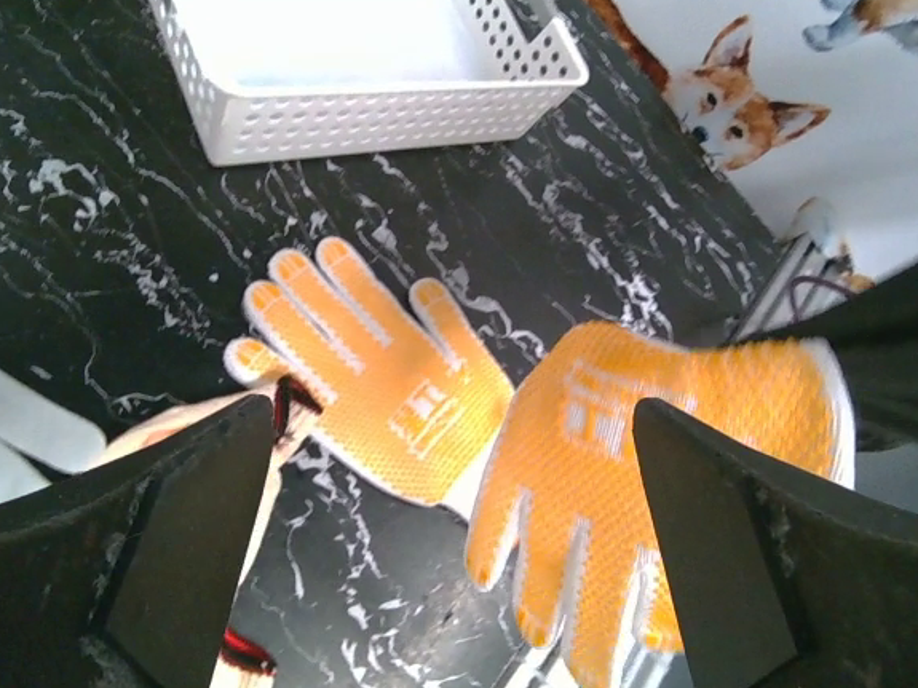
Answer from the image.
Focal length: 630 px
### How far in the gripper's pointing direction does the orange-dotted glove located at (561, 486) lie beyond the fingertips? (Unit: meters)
0.016 meters

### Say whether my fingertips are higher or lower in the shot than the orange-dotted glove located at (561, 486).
higher

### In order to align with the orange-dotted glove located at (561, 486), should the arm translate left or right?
right

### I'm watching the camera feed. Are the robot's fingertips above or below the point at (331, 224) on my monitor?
below

